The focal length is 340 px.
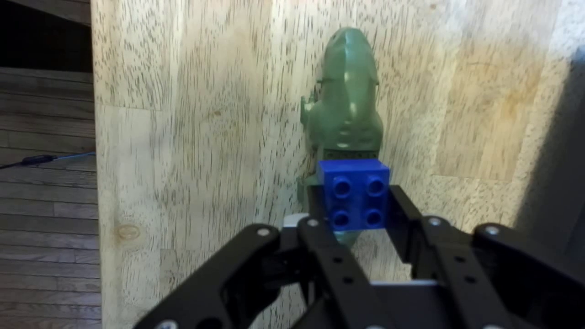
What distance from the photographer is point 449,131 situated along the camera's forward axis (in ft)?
0.80

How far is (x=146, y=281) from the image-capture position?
24.8cm

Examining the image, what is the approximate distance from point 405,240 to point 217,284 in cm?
7.9

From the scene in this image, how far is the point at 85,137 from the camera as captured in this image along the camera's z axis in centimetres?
108.3

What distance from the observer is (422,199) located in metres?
0.26

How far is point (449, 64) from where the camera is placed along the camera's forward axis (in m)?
0.23

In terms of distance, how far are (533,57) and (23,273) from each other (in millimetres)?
1548

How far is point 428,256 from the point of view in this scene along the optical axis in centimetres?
10.7

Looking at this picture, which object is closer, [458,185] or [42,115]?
[458,185]

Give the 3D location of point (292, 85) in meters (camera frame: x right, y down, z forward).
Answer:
(-0.002, -0.055, 0.224)

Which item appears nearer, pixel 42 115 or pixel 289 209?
pixel 289 209

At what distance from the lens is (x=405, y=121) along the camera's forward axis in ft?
0.78

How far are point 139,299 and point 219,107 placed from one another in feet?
0.51

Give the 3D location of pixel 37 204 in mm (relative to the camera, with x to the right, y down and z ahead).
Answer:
(-864, 124, 1127)

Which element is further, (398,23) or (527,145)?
(527,145)

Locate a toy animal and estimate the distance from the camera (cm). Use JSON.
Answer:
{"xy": [349, 109], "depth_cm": 17.7}

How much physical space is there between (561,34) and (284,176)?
217 millimetres

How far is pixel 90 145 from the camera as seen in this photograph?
42.94 inches
